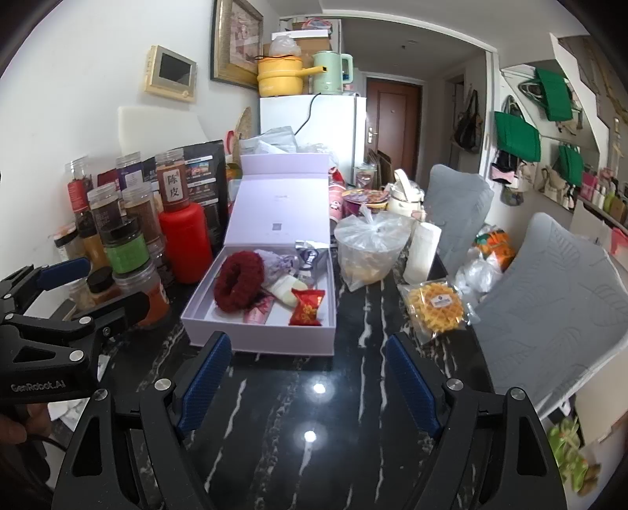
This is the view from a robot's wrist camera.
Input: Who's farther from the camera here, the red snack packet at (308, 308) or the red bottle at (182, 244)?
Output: The red bottle.
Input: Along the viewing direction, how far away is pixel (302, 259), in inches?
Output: Approx. 18.5 inches.
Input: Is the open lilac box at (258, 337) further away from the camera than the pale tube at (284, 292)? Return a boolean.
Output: False
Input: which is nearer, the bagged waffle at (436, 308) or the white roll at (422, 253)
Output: The bagged waffle.
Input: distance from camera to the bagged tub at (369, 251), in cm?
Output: Approx. 42.1 centimetres.
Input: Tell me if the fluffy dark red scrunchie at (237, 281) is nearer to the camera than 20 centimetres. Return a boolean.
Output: False
